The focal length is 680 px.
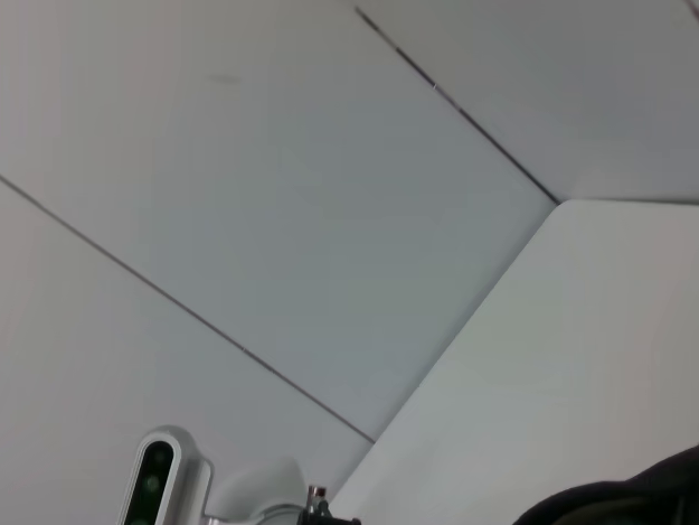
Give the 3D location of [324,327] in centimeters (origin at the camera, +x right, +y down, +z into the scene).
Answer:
(-3.0, 8.0, 82.8)

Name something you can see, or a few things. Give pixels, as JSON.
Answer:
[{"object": "bag", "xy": [650, 498]}]

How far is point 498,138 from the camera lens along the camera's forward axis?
0.839 m

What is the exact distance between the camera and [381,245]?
834 millimetres

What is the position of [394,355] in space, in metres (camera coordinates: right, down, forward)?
(0.057, 0.118, 0.858)

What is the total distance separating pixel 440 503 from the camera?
0.686 metres

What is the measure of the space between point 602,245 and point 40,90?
0.622 m

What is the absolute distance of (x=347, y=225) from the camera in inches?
32.25

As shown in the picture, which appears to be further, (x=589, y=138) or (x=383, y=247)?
(x=383, y=247)

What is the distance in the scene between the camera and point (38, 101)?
717 mm

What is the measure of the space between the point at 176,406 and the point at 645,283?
527mm

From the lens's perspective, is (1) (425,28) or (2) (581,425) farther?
(1) (425,28)

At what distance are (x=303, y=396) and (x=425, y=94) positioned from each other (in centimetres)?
39.8

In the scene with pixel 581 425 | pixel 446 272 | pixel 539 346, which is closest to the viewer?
pixel 581 425

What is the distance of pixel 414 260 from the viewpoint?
0.847 metres

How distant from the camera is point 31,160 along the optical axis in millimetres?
722

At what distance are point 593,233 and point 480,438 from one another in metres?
0.270

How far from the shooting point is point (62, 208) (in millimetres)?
736
